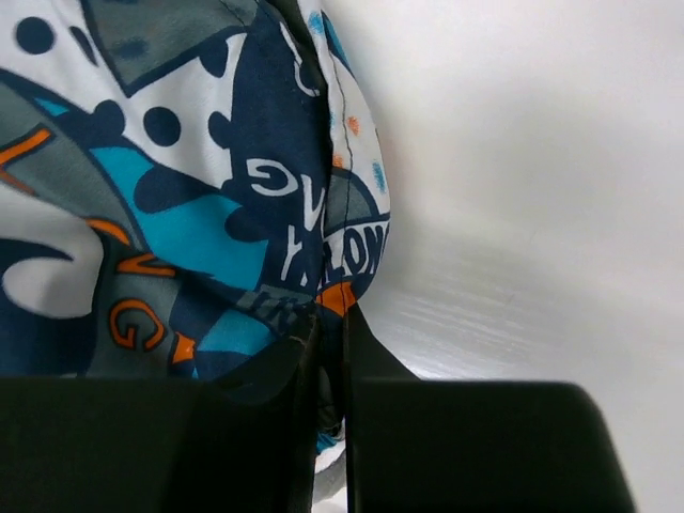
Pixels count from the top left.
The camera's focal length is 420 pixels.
Query: how far is point x=444, y=181 from point x=39, y=321 in real life
Use cm. Use a full sentence.
Result: The distance of point x=39, y=321 from point x=444, y=181 is about 15.8 centimetres.
Query: What's the distance from my viewpoint to point x=39, y=321 (cm)? Use a full sentence.
Result: The z-distance from the camera to point x=39, y=321 is 15.4 centimetres.
Query: Where along the depth axis is point x=151, y=255, counting from the camera (cm)? Use a full sentence.
Result: The distance from the camera to point x=151, y=255 is 15.6 centimetres.
